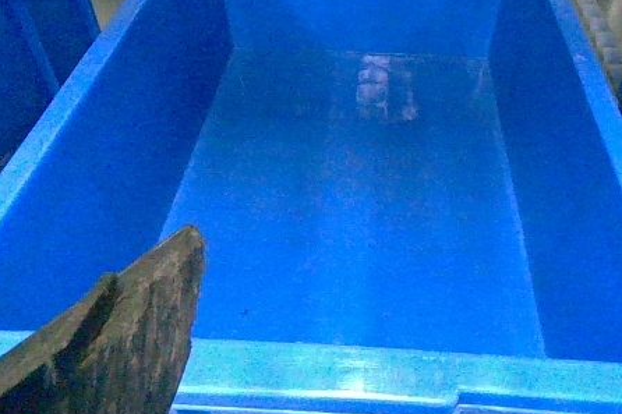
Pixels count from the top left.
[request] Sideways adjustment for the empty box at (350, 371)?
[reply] 1.9 cm left
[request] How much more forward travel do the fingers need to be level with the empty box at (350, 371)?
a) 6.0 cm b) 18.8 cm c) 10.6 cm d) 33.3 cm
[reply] a)
